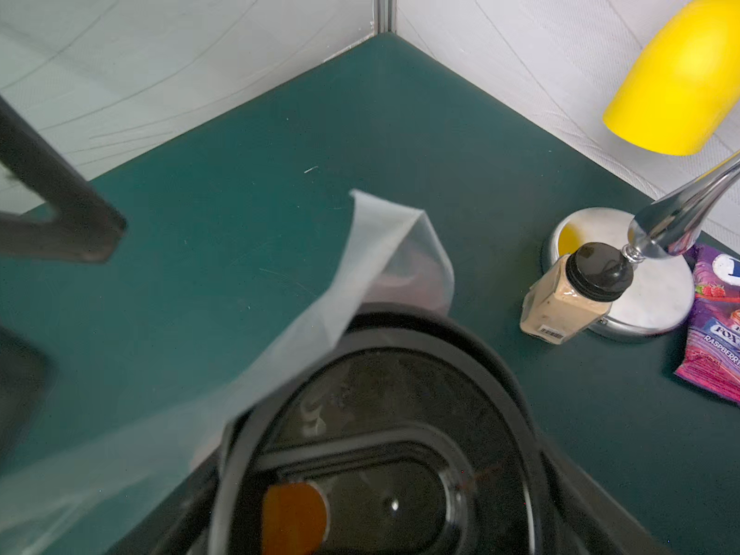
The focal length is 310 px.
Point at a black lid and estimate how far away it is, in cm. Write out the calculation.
Pixel: (597, 270)
Opposite edges: (577, 291), (621, 253)
Size in the image = √((621 - 577)² + (291 - 253)²) = 58 px
Actual size ≈ 4.3 cm
Distance from the camera = focal length · actual size / size in the image = 310 · 4.3 / 58 = 23.0 cm
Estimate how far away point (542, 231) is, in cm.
38.3
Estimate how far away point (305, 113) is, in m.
0.473
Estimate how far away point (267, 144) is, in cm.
44.0
